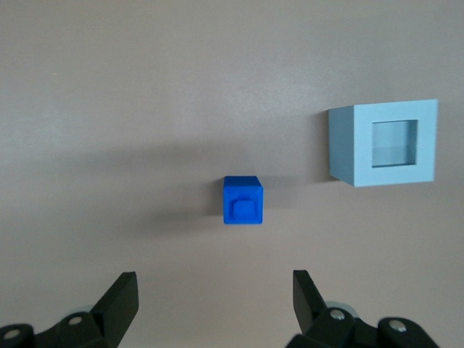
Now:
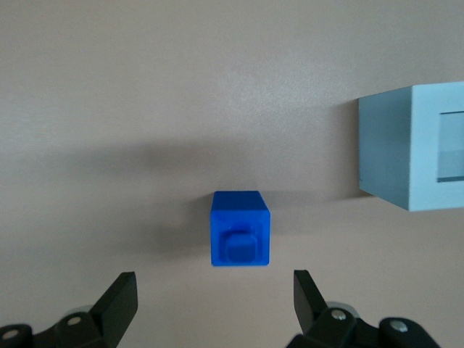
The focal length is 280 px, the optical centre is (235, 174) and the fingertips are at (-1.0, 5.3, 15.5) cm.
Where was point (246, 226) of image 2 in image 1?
[247, 196]
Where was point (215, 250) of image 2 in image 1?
[226, 212]
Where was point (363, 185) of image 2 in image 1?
[331, 172]
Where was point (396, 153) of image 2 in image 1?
[347, 149]
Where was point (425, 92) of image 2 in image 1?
[362, 109]
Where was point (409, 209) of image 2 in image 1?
[354, 186]
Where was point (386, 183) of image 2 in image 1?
[343, 169]
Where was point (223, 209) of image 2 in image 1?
[232, 185]
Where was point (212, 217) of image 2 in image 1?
[224, 191]
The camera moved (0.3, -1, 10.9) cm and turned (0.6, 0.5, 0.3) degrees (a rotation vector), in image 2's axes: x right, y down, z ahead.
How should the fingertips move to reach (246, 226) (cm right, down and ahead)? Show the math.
Same point in image 1: (247, 196)
Lens distortion: small
Without the rotation = (247, 196) rotated by (-0.6, -0.5, -0.3) degrees = (245, 199)
Parallax in y = 199 - 226 = -27 px
Pixels from centre = 199 - 174 = 25 px
Depth = (focal length × move down - pixels from centre × move ahead) / parallax = (280 × (-1) - 25 × 10.9) / (-27) = (-280 - 272.5) / (-27) = -552.5 / (-27) = 20.5 cm
Right of the camera = (x - centre x) × depth / focal length = (246 - 235) × 20.5 / 280 = 0.8 cm
Down from the camera = (y - centre y) × depth / focal length = (226 - 174) × 20.5 / 280 = 3.8 cm
From the fingertips = (right, down, depth) - fingertips = (0.8, 3.8, 20.5) - (-1.0, 5.3, 15.5) = (1.8, -1.5, 5.0) cm
Would the fingertips close on that exact spot? no
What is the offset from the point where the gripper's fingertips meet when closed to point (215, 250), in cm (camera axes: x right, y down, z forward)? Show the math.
Same point in image 1: (226, 212)
Lens distortion: small
Without the rotation = (226, 212) rotated by (-0.6, -0.5, -0.3) degrees = (224, 215)
Parallax in y = 215 - 250 = -35 px
Pixels from centre = 215 - 174 = 41 px
Depth = (focal length × move down - pixels from centre × move ahead) / parallax = (280 × (-1) - 41 × 10.9) / (-35) = (-280 - 446.9) / (-35) = -726.9 / (-35) = 20.8 cm
Right of the camera = (x - centre x) × depth / focal length = (215 - 235) × 20.8 / 280 = -1.5 cm
Down from the camera = (y - centre y) × depth / focal length = (250 - 174) × 20.8 / 280 = 5.6 cm
From the fingertips = (right, down, depth) - fingertips = (-1.5, 5.6, 20.8) - (-1.0, 5.3, 15.5) = (-0.5, 0.3, 5.3) cm
Would the fingertips close on that exact spot? no
